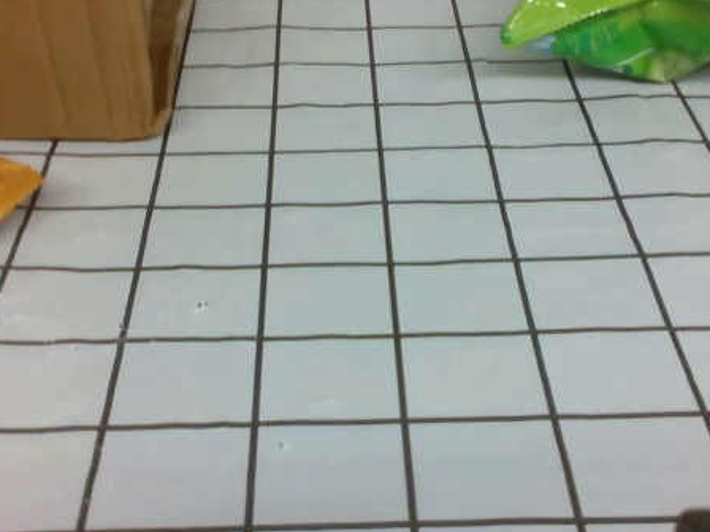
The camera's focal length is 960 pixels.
The camera sees the spot at <427, 398> at a depth of 328 millimeters.
The segment joining the spot at <706, 480> and the spot at <219, 306> has a length of 179 millimeters.
Seen from the camera, the spot at <219, 306> lies at a depth of 358 millimeters.
Of the spot at <403, 287> and the spot at <303, 501>, the lower depth value goes to the spot at <303, 501>.
The z-distance from the camera to the spot at <706, 480> is 306 millimeters.
In terms of distance to the camera, between the spot at <293, 463> and the spot at <339, 106> the larger belongs to the spot at <339, 106>.
